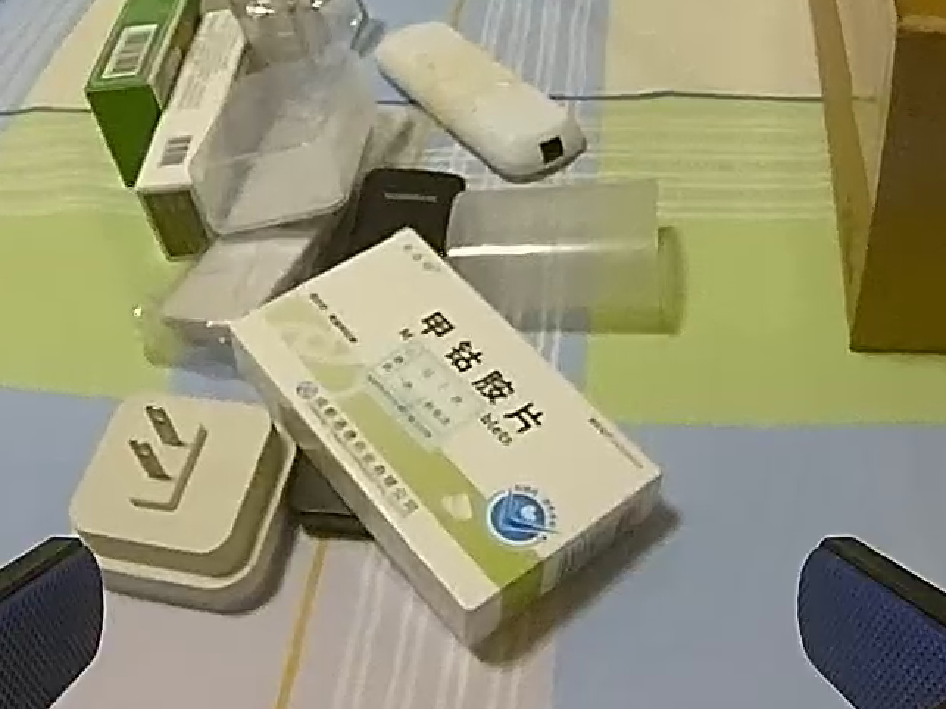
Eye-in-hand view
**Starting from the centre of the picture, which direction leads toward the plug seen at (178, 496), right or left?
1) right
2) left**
2) left

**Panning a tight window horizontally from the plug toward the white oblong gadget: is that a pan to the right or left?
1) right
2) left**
1) right

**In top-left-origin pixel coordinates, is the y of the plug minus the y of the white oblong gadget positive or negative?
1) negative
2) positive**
2) positive

